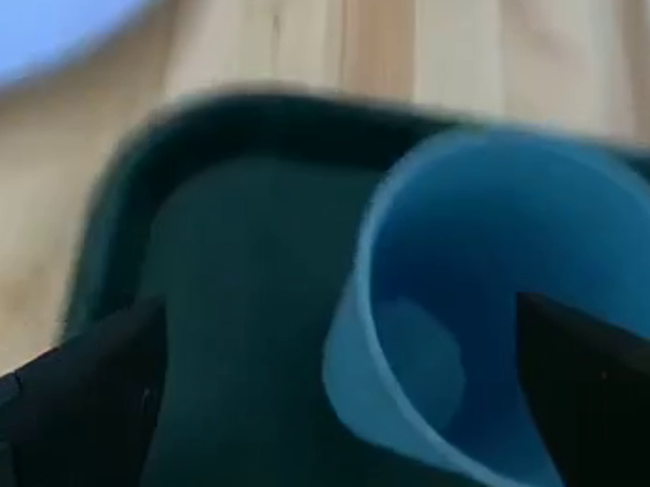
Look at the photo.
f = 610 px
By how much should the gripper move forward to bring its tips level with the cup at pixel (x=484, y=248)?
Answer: 8.1 cm.
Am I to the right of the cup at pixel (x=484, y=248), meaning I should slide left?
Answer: No.
